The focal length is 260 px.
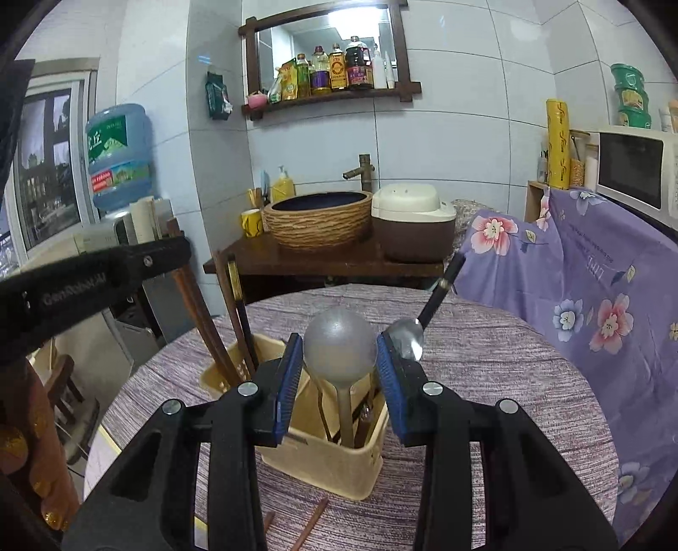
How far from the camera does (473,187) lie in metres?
0.98

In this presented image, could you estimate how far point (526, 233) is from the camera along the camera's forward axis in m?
0.59

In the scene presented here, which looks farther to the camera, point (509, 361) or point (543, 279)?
point (543, 279)

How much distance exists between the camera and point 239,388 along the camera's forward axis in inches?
3.03

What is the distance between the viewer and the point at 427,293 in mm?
536

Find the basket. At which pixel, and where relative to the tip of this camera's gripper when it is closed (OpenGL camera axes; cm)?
(322, 462), offset (-1.3, -9.9, -2.2)

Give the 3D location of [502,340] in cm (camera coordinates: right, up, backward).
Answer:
(27.7, -11.4, -37.2)

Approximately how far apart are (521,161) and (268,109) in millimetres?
1133

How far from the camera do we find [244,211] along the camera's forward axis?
1099 mm

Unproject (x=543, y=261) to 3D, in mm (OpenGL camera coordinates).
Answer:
(593, 35, -590)

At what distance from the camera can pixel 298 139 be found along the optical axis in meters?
1.04

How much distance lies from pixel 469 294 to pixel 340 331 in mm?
628

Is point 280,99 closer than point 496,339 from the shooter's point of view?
No

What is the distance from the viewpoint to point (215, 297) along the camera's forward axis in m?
0.99

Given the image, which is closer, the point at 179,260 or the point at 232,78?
the point at 179,260

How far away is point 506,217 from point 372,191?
1.976 ft

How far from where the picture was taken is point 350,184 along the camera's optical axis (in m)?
1.09

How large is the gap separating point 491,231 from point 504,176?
1.744 ft
